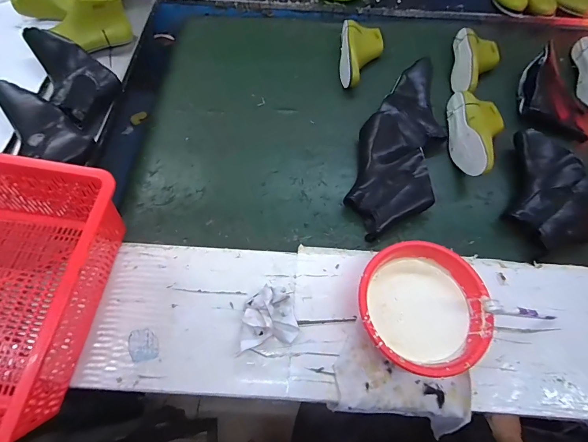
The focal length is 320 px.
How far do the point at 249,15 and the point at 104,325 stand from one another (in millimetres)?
904

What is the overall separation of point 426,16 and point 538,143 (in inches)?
20.88

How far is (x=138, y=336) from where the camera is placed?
0.509m

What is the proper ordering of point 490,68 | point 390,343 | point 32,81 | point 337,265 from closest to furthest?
point 390,343, point 337,265, point 32,81, point 490,68

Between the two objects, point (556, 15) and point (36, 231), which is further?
point (556, 15)

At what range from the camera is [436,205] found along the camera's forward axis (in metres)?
0.664

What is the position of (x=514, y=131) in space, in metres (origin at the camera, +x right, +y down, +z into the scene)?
(0.527, -0.214, 0.754)

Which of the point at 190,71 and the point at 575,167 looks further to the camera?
the point at 190,71

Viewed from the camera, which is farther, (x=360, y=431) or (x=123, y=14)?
(x=123, y=14)

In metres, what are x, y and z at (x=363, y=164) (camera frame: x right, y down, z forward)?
(0.151, -0.122, 0.683)

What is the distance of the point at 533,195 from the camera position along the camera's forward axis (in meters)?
0.617

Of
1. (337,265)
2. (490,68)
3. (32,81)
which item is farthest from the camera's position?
(490,68)

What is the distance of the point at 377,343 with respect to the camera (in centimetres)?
44.4

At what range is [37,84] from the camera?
0.723m

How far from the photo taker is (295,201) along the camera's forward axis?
2.174ft

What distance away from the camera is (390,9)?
2.975 feet

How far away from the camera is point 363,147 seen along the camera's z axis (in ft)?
2.281

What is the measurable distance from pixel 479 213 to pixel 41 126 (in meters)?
0.901

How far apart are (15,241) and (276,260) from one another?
0.454 meters

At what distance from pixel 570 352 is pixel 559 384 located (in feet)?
0.197

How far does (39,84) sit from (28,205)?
13.59 inches

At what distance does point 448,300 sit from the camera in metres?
0.509

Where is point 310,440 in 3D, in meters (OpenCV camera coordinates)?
(0.029, 0.385, 0.555)
